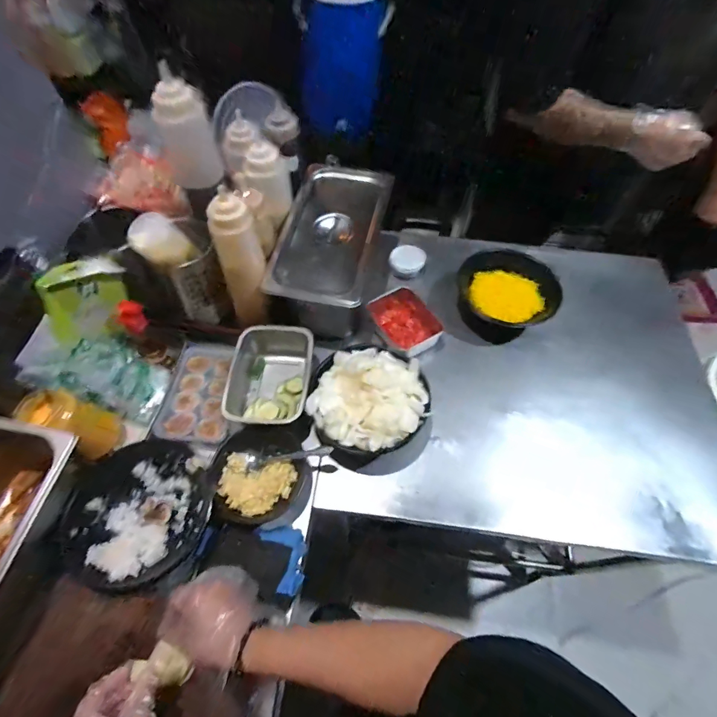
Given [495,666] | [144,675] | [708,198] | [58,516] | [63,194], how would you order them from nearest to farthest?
[495,666]
[144,675]
[58,516]
[63,194]
[708,198]

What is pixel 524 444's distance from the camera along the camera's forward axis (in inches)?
28.53

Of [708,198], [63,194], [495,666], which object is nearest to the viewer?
[495,666]

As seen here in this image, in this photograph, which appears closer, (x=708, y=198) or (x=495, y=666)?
(x=495, y=666)

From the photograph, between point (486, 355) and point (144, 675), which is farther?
point (486, 355)

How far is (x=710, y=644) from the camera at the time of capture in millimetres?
1279

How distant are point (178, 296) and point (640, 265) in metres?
1.035

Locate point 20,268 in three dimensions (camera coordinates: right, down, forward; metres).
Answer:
(-0.493, -0.131, 0.569)

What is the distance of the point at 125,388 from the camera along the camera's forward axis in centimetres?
65.9

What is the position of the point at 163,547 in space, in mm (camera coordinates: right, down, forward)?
(-276, 268, 554)

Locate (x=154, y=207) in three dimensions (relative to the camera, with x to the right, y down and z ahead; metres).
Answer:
(-0.383, -0.284, 0.733)

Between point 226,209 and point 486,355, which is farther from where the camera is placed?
point 486,355

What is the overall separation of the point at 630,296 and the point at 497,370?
33.9 cm

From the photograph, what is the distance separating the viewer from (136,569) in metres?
0.526

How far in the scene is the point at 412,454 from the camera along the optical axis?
0.663 m

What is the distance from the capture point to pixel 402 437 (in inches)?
23.43

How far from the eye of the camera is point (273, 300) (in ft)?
2.267

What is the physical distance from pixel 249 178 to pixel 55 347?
0.386 meters

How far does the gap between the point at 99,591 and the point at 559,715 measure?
52.9cm

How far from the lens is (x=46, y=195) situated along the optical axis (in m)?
0.605

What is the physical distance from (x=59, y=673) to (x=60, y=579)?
0.335 ft

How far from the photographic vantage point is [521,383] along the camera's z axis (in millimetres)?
741

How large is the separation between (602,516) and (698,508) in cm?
13.9
